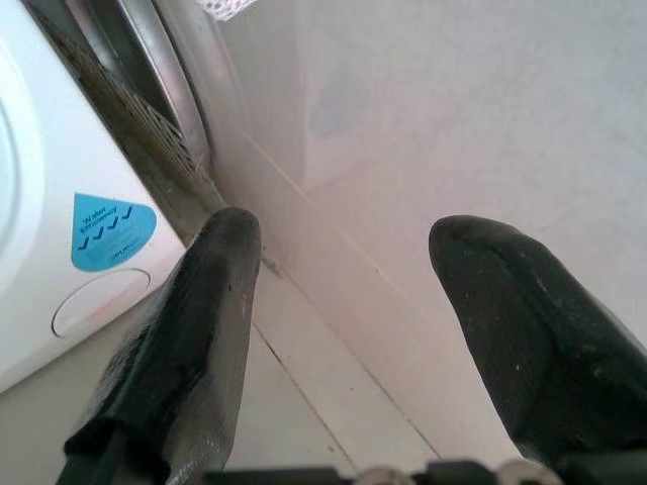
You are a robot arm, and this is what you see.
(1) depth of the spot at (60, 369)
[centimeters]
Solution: It's about 54.7 centimeters away.
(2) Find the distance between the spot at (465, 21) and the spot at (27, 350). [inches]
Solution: Roughly 21.3 inches.
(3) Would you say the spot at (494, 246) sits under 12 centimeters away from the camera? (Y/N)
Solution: Y.
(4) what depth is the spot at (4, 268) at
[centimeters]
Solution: Approximately 37.2 centimeters.
